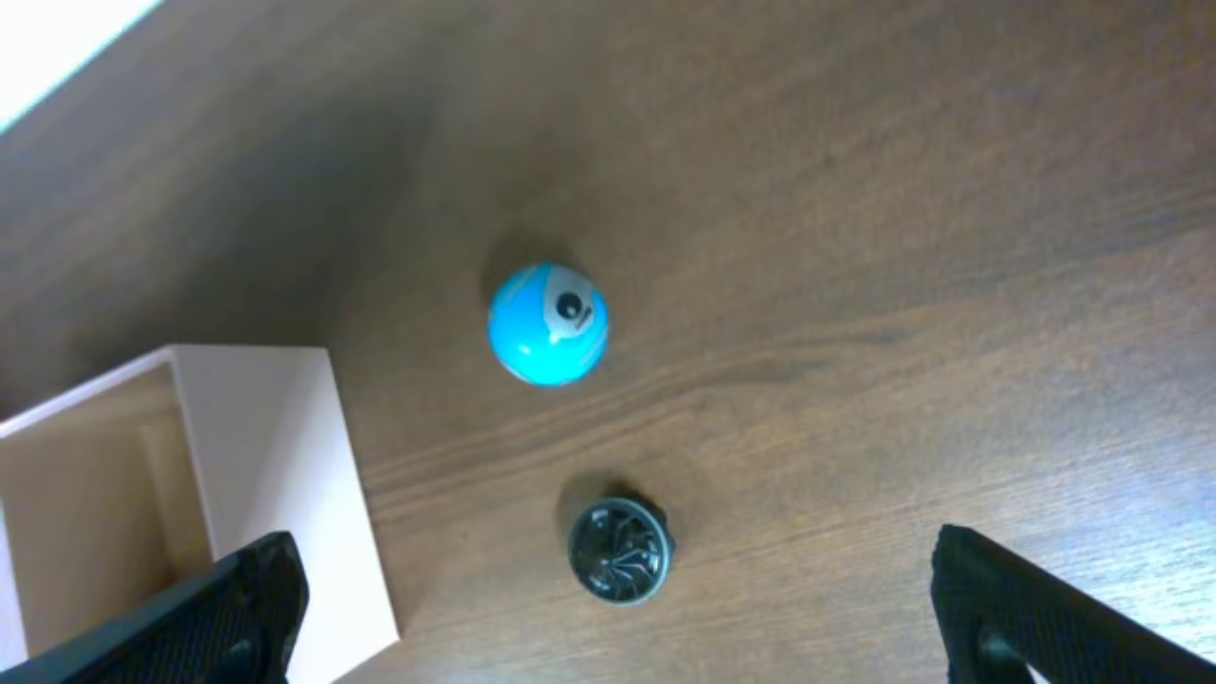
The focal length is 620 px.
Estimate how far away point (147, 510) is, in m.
0.438
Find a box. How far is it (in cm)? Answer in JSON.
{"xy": [145, 474], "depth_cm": 44.3}
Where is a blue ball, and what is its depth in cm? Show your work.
Location: (546, 325)
Opposite edges: (505, 282), (590, 367)
Size in pixels = √((590 - 505)² + (367 - 282)²) = 120 px
Actual size ≈ 5.7 cm
Distance = focal length · actual size / size in pixels = 620 · 5.7 / 120 = 29.4 cm
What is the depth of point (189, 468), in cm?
43.9
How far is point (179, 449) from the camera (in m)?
0.443
